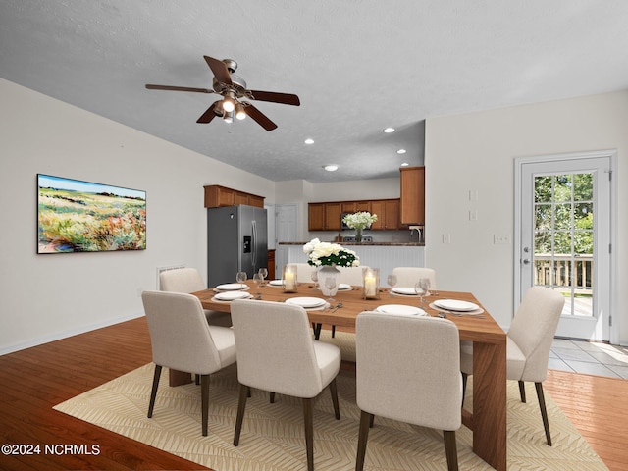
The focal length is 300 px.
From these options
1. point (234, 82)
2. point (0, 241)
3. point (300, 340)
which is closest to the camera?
point (300, 340)

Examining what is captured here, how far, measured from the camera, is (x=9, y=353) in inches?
109

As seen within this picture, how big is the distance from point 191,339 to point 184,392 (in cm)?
80

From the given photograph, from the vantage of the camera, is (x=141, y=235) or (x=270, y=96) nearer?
(x=270, y=96)

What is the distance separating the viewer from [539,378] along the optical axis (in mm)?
1540

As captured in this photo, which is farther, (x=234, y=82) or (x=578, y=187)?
(x=578, y=187)

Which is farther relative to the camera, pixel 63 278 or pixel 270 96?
pixel 63 278

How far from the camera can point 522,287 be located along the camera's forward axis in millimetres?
3293

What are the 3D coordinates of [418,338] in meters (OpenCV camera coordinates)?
(0.40, 0.39, 1.14)

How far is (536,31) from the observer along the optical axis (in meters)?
2.11

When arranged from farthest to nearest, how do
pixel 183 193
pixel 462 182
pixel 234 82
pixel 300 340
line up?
pixel 183 193, pixel 462 182, pixel 234 82, pixel 300 340

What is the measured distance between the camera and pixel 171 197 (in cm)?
451

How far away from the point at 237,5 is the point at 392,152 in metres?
3.58

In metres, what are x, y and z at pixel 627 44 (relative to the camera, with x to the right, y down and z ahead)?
(2.41, -1.46, 2.28)

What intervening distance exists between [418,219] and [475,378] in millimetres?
2662

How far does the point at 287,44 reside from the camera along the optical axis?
225 centimetres

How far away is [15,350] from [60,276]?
2.49ft

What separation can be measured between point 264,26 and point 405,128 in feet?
7.92

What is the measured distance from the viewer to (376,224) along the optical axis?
682 cm

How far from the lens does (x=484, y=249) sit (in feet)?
11.2

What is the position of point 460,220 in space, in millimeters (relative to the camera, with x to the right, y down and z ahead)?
(1734, -180, 3508)

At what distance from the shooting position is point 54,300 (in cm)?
312

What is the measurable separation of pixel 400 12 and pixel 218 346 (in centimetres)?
241
